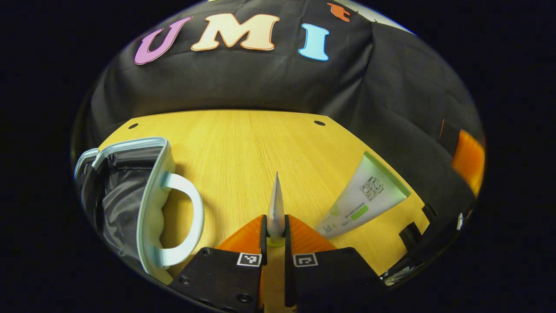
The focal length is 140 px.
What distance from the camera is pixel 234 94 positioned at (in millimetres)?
516

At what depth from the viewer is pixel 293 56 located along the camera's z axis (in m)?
0.44

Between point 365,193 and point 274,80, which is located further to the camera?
point 274,80

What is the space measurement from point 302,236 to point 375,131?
31.53 inches

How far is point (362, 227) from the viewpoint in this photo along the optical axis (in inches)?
7.27

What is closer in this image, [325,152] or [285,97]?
[325,152]

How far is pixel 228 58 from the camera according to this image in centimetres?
38.1

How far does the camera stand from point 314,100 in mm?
626

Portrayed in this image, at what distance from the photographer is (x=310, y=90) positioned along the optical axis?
1.898 ft

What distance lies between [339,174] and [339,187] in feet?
0.15

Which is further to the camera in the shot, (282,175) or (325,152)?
(325,152)

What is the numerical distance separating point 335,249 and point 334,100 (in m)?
0.78

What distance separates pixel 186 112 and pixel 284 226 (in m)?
0.63

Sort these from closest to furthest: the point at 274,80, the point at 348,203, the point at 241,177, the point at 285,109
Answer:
the point at 348,203 < the point at 241,177 < the point at 274,80 < the point at 285,109

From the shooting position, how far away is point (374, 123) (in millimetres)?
621

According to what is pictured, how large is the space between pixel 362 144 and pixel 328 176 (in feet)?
1.01

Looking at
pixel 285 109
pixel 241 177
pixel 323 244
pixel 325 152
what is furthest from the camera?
pixel 285 109

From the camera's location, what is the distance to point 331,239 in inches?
6.44

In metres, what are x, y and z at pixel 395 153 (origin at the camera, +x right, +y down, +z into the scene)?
(0.656, -0.039, 0.561)

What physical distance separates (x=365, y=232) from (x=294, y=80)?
65.2 centimetres

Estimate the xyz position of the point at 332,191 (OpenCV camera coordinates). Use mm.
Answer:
(108, 72, 250)

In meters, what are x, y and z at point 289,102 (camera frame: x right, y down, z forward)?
(0.058, -0.306, 0.610)

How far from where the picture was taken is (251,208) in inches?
7.57
